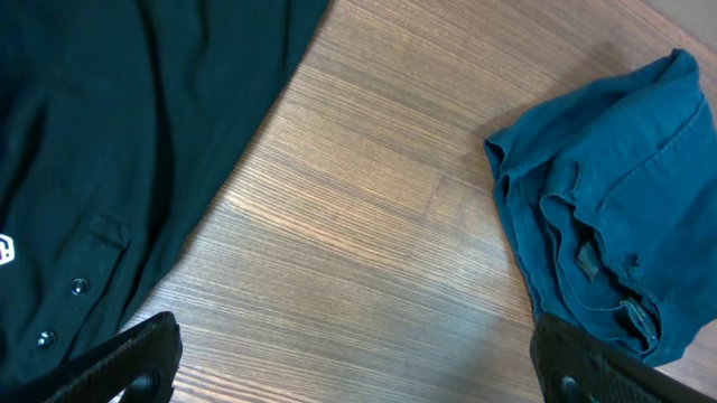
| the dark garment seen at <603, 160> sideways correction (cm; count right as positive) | 21.3 |
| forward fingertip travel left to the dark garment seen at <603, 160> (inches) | 9.0 |
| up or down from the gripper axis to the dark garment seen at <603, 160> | down |
